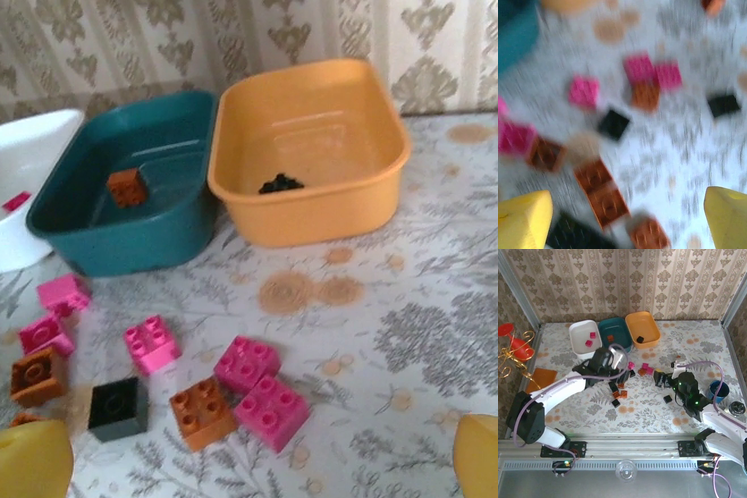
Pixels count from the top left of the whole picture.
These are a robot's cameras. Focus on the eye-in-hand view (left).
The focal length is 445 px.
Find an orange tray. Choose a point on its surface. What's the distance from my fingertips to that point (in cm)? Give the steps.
Where the fingertips would meet: at (262, 440), depth ≈ 9.3 cm
Orange tray: at (311, 217), depth ≈ 34.7 cm
Ahead = object depth - fingertip depth = 34.7 - 9.3 = 25.4 cm
Right of the fingertips ≈ 4.1 cm
Down from the fingertips ≈ -7.8 cm
Distance = √(ahead² + right² + down²) = √(25.4² + 4.1² + (-7.8)²) = 26.9 cm
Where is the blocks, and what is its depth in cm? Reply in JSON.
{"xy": [270, 411], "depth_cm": 25.3}
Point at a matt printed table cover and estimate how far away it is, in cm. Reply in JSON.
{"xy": [436, 342], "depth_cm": 28.8}
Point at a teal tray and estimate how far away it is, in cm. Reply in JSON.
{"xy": [141, 243], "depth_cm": 36.1}
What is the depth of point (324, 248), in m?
0.373
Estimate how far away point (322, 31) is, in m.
0.471
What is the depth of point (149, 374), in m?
0.319
